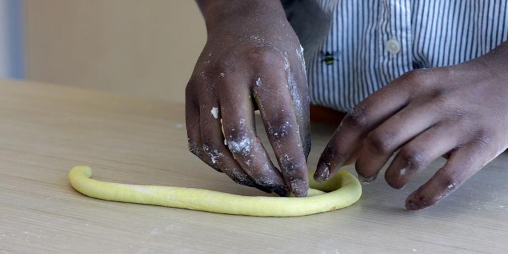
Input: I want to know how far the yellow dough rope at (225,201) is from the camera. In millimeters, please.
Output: The yellow dough rope at (225,201) sits about 697 mm away.
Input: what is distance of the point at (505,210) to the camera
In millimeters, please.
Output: About 718 mm.
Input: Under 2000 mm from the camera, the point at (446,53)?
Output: Yep.
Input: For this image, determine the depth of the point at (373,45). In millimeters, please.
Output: Maybe 886 mm.
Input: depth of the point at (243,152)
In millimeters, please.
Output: Maybe 679 mm.
